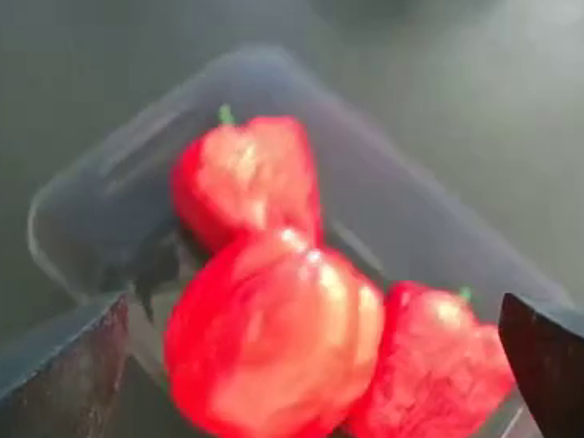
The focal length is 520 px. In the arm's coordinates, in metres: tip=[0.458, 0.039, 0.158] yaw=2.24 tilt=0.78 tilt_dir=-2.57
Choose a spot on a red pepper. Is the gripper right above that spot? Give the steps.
Red pepper: pixel (276, 322)
Spot straight below the gripper: (296, 372)
Gap right in the picture ≈ -0.006 m
Gap up in the picture ≈ 0.015 m
Picture right, in the arm's axes = (cos(yaw), sin(yaw)) = (cos(2.24), sin(2.24)) = (-0.620, 0.784)
Picture up, in the arm's axes = (-sin(yaw), cos(yaw)) = (-0.784, -0.620)
Move = gap right × picture right + gap up × picture up = -0.006 × (-0.620, 0.784) + 0.015 × (-0.784, -0.620) = (-0.008, -0.014) m
Goal = tip + move = (0.458, 0.039) + (-0.008, -0.014) = (0.450, 0.025) m
Length of the move = √((-0.008)² + (-0.014)²) = 0.016 m
Lined up (within 0.02 m)? 0.016 < 0.02, so yes
